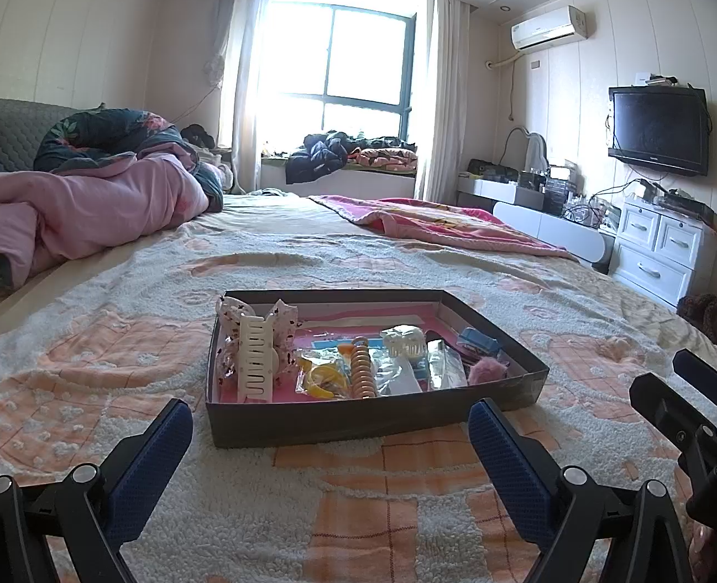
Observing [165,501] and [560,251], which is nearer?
[165,501]

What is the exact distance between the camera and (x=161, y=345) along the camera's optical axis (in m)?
0.33

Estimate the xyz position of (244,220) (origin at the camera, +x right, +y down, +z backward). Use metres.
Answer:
(-0.367, -0.235, -1.049)

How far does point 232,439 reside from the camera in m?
0.20

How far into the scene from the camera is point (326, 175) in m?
2.84

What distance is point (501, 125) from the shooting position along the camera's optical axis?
9.512 ft

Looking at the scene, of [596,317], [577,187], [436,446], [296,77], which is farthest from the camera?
[296,77]

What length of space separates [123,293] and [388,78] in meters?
3.69

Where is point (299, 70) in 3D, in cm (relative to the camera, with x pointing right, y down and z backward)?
(-54.0, -226.4, -291.5)

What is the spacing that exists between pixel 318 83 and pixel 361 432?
3596mm

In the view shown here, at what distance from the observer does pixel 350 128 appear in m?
3.23

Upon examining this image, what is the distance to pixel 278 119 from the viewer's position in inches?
116.12

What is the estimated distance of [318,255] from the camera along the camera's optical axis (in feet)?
2.33

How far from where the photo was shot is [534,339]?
441 millimetres

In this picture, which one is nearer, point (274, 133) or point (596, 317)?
point (596, 317)

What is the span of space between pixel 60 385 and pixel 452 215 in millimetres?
1591

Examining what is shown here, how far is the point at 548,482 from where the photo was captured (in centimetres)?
6.4

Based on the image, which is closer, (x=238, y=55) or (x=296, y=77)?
(x=238, y=55)

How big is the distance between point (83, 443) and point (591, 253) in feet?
6.95

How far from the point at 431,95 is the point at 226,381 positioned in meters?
3.18

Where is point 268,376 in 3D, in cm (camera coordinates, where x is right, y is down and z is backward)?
(-7.0, 6.6, -25.5)

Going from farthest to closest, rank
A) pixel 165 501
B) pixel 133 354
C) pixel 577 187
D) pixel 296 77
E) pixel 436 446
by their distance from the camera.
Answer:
pixel 296 77 > pixel 577 187 > pixel 133 354 > pixel 436 446 > pixel 165 501

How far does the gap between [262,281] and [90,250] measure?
445mm
